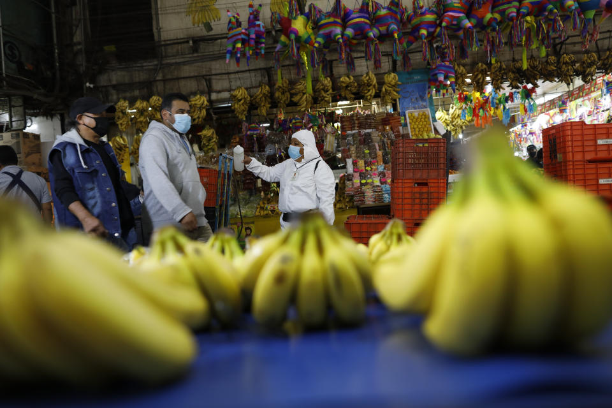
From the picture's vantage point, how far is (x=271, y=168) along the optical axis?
549 cm

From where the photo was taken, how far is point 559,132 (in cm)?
497

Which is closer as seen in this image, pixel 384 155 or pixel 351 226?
pixel 351 226

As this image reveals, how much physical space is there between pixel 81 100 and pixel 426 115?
18.2 feet

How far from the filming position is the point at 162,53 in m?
8.09

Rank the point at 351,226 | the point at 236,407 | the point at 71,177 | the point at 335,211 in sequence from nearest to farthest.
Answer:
the point at 236,407 < the point at 71,177 < the point at 351,226 < the point at 335,211

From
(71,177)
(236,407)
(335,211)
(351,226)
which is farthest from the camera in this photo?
(335,211)

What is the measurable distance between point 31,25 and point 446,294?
9.78 meters

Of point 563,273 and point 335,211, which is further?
point 335,211

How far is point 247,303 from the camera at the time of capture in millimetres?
1158

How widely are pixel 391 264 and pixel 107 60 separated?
28.3ft

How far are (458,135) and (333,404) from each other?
9.30 metres

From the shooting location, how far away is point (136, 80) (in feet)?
26.3

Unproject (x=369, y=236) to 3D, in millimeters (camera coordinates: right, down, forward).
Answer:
(718, 364, 4688)

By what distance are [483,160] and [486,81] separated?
8137 millimetres

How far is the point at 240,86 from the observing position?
305 inches

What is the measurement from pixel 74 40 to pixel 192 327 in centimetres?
932

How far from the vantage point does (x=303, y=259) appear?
919 mm

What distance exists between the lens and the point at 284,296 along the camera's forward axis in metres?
0.86

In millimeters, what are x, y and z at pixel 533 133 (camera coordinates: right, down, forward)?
(5820, -1799, 10578)

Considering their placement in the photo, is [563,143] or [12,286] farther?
[563,143]

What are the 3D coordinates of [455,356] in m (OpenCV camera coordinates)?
(0.25, 0.25, 0.68)

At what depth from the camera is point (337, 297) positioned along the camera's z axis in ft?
2.87
